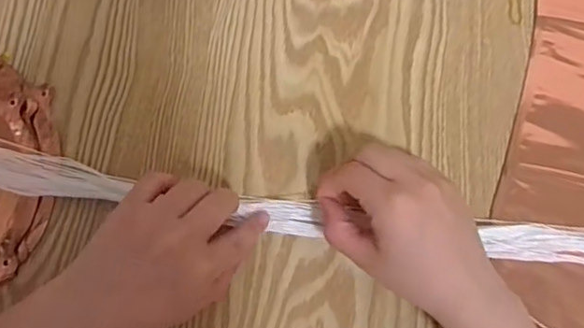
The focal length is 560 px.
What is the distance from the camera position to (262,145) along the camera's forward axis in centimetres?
40.0

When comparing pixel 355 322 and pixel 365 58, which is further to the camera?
pixel 365 58

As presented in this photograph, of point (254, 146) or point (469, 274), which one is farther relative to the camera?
point (254, 146)

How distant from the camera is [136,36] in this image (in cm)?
40.4

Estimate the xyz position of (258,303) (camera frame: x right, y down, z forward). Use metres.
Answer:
(-0.025, 0.093, 0.379)

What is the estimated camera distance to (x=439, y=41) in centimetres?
43.6

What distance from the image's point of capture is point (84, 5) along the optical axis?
403 millimetres

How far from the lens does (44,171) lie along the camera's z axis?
37.1 cm

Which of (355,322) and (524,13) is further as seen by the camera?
(524,13)

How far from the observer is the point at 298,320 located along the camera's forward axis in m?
0.381

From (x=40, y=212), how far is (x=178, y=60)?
0.476 feet

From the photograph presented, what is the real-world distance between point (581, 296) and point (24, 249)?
376 mm

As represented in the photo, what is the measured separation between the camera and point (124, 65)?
1.307ft

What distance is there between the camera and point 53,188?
0.370 meters

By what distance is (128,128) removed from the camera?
0.390 m

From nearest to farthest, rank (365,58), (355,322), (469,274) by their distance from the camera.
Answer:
(469,274)
(355,322)
(365,58)

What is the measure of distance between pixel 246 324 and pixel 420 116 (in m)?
0.192

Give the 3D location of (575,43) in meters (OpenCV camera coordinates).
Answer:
(0.205, -0.090, 0.445)

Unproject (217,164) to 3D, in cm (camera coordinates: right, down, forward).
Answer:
(-5.5, 0.0, 39.4)

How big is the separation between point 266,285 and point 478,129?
0.189 m

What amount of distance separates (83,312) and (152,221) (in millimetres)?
63

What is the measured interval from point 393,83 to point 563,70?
12.6 centimetres

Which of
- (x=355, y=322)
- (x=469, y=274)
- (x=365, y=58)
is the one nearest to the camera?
(x=469, y=274)
